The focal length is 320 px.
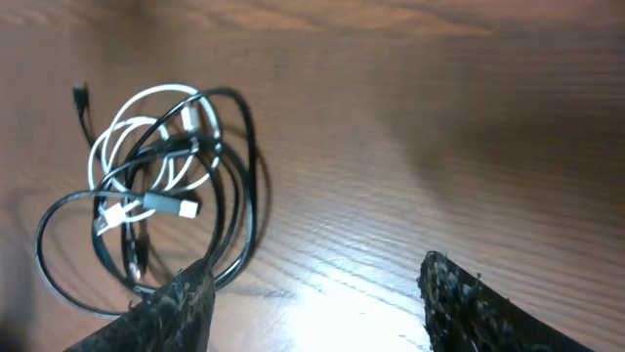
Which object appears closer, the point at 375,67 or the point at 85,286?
the point at 375,67

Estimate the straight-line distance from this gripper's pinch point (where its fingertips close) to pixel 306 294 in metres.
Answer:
0.119

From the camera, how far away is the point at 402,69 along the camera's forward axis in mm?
188

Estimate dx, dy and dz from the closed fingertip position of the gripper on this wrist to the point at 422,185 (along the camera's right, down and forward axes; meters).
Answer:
(0.064, -0.029, 0.085)

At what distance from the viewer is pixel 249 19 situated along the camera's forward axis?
0.783ft

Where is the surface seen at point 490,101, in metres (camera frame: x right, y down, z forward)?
(0.097, -0.039, 0.168)

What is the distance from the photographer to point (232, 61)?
0.243m

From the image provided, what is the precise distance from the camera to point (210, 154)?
0.245m

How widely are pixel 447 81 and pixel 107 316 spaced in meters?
0.334

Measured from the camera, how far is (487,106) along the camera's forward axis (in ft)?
0.551

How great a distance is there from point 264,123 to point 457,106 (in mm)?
126

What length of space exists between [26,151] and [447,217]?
0.446 m

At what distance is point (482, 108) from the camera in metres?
0.169

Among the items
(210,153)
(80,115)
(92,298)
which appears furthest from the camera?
(80,115)

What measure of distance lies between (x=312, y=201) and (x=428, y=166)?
0.075 metres

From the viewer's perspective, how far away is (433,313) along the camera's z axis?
0.087 metres

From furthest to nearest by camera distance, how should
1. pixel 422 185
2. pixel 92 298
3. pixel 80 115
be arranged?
1. pixel 80 115
2. pixel 92 298
3. pixel 422 185

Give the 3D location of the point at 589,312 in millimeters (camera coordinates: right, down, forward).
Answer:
(129, 64, 146)

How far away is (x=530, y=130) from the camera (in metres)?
0.159

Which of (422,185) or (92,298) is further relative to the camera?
(92,298)

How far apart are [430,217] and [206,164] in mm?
164

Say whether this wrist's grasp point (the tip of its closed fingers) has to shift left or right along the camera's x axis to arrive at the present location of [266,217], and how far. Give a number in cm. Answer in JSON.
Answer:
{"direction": "left", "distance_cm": 3.0}

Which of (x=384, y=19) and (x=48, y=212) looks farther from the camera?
(x=48, y=212)

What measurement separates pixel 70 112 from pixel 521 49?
0.398 metres

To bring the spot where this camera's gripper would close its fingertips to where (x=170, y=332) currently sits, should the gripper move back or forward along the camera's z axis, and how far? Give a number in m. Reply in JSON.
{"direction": "back", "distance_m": 0.026}

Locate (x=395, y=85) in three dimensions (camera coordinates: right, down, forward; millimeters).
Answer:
(51, -53, 190)

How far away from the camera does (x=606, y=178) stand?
0.478 ft
